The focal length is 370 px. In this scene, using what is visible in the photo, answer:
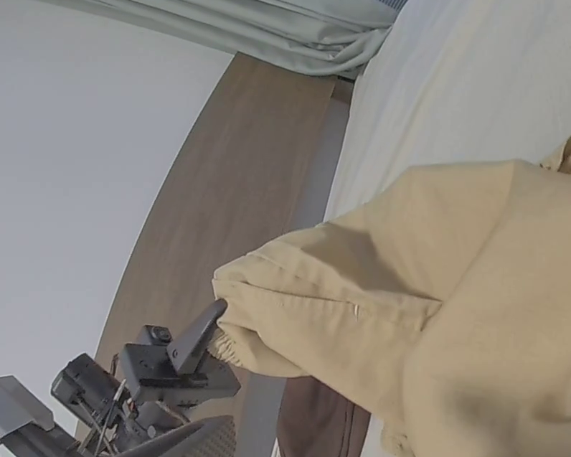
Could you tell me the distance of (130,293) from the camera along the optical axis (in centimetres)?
99.9

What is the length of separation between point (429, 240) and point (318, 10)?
1.167 meters

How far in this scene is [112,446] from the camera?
13.10 inches

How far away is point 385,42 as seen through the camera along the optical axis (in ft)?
3.670

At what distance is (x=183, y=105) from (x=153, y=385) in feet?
3.704

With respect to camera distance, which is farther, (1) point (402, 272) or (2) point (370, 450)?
(2) point (370, 450)

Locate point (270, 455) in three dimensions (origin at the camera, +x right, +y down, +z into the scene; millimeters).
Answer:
(-67, 566, 873)

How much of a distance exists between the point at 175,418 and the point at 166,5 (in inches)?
52.55

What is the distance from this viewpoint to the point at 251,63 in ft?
4.356

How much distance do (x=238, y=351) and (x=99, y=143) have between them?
1103mm

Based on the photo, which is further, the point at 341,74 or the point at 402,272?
the point at 341,74

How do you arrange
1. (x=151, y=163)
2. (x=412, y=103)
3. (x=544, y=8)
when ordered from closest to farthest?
(x=544, y=8)
(x=412, y=103)
(x=151, y=163)

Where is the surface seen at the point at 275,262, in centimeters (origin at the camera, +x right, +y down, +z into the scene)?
(-0.8, 2.3, 26.4)

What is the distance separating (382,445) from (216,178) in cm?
93.8

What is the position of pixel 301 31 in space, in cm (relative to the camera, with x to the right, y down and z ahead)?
(2.5, -65.9, 119.1)

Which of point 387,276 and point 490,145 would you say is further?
point 490,145

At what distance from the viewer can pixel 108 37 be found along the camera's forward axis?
4.411ft

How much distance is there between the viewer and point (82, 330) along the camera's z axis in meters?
0.966

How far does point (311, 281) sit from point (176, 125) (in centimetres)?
110.5

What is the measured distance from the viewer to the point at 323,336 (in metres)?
0.235

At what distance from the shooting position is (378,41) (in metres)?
1.151

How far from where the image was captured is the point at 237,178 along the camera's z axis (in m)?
1.151

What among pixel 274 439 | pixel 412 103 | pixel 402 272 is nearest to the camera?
pixel 402 272
